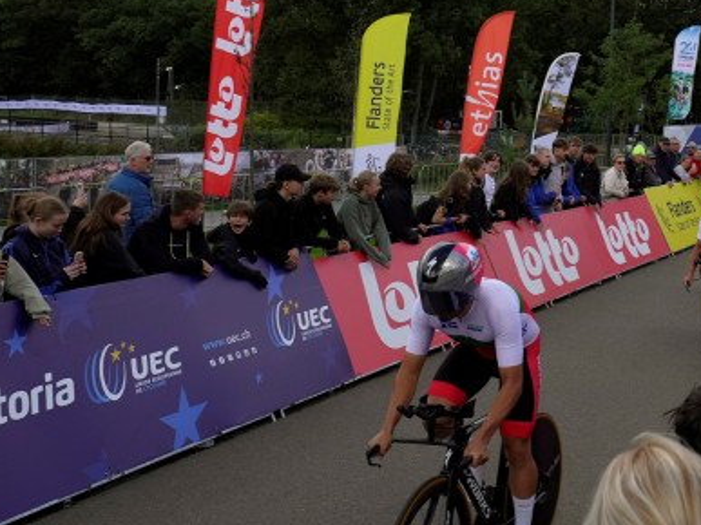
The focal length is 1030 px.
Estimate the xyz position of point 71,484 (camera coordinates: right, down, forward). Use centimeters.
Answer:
(-173, 139, 683)

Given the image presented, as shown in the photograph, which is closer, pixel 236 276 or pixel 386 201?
pixel 236 276

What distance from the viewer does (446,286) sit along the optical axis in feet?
15.4

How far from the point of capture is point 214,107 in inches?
517

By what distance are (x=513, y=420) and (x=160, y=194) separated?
17.0 meters

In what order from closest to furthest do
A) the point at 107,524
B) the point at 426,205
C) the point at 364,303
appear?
the point at 107,524 < the point at 364,303 < the point at 426,205

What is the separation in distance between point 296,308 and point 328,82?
42.3 meters

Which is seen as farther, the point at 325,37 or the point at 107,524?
the point at 325,37

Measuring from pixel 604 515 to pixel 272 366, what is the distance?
23.5 ft

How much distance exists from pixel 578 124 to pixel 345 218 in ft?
148

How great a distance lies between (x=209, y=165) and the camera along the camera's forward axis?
1336cm

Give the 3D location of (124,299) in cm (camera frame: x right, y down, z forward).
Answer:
(-157, 25, 753)

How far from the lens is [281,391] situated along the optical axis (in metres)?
8.84

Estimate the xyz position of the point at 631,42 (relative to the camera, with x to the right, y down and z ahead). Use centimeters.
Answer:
(1138, -897, 4059)

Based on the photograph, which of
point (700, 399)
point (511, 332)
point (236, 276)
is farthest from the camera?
point (236, 276)

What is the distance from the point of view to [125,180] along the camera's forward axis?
9.87 metres

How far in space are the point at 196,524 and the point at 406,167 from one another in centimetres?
615

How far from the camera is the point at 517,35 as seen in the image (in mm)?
55733

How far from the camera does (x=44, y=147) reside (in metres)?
39.3

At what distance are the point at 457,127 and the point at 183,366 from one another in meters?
53.2

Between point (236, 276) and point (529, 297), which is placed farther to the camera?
point (529, 297)

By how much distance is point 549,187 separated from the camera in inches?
640

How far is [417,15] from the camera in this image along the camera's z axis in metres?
49.8
